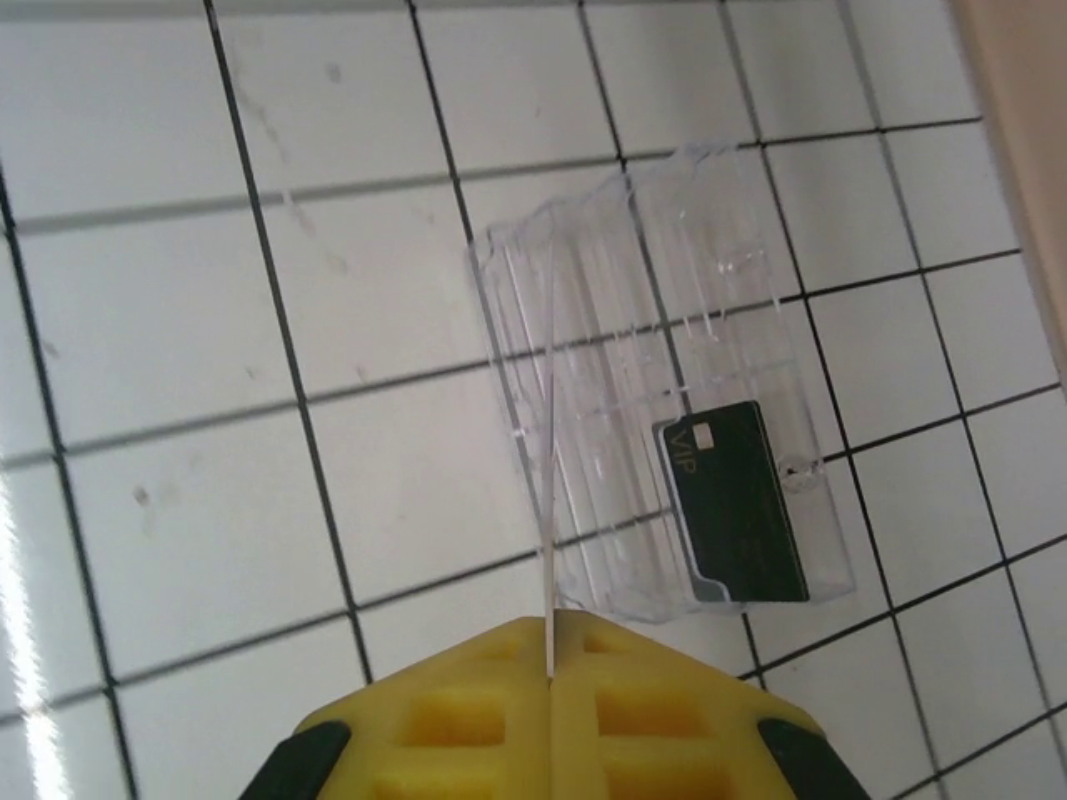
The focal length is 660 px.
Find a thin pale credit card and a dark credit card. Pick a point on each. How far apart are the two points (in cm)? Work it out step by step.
Thin pale credit card: at (546, 467), depth ≈ 33.7 cm
Dark credit card: at (742, 504), depth ≈ 27.7 cm
Gap across the image ≈ 8.2 cm
Depth gap = 33.7 - 27.7 = 6.0 cm
Distance = sqrt(gap across the image^2 + depth gap^2) = sqrt(8.2^2 + 6.0^2) = 10.2 cm
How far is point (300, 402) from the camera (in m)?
0.308
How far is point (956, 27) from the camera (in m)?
0.478
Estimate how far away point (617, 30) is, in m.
0.389
